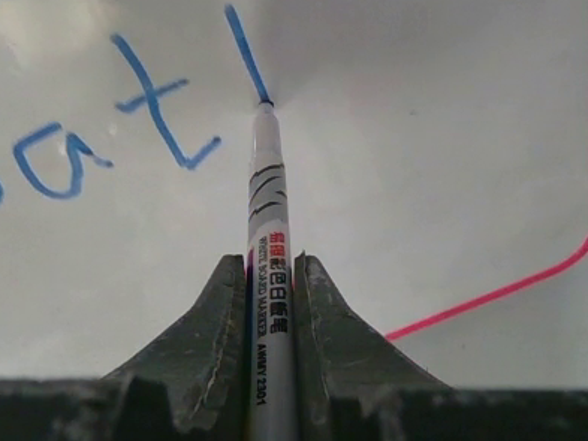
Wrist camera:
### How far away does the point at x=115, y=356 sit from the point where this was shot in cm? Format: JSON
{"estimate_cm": 26.3}

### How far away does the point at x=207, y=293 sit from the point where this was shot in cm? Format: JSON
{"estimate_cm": 11.5}

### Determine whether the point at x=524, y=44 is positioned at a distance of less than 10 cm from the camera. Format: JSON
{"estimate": false}

